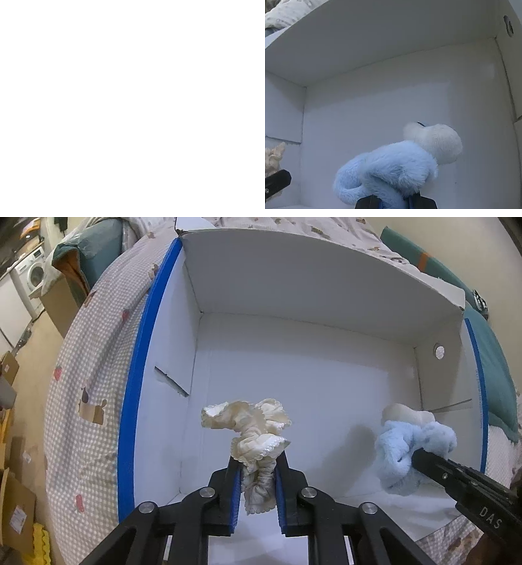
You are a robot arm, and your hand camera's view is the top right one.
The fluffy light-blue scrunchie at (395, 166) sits 0.090 m from the camera.
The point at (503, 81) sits 0.179 m from the camera.
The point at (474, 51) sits 0.205 m from the camera.
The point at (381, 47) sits 0.233 m from the camera.
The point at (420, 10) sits 0.174 m from the camera.
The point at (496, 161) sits 0.159 m from the camera.
